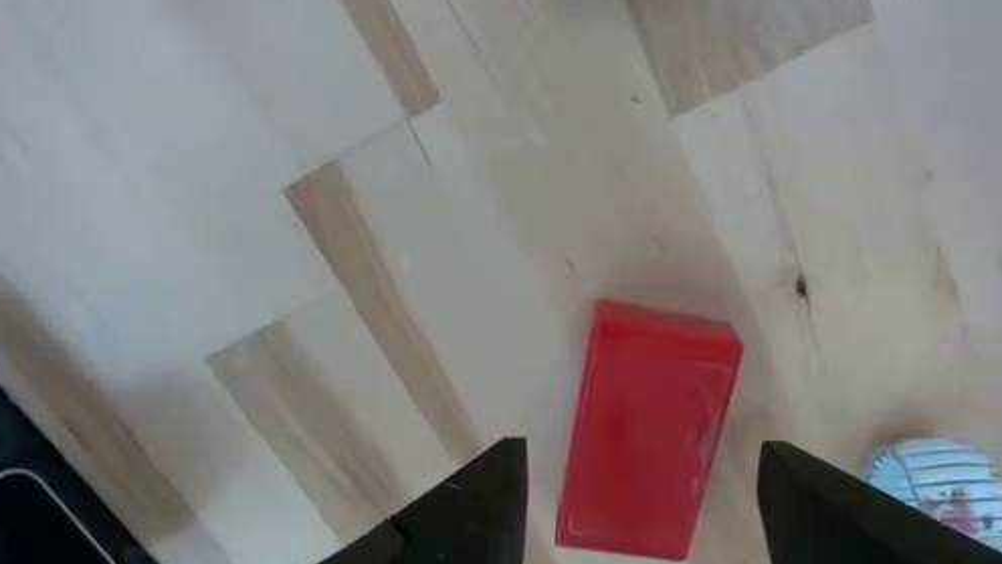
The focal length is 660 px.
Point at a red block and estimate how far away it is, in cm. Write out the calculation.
Pixel: (647, 427)
Endpoints: (629, 554), (671, 313)
Size in the image = sqrt((671 - 629)^2 + (554 - 313)^2) = 245 px
Physical size: about 6.2 cm
Distance from the camera = focal length * physical size / size in the image = 660 * 6.2 / 245 = 16.7 cm
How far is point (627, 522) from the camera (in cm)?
16.4
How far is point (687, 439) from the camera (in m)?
0.156
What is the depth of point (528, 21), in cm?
13.9
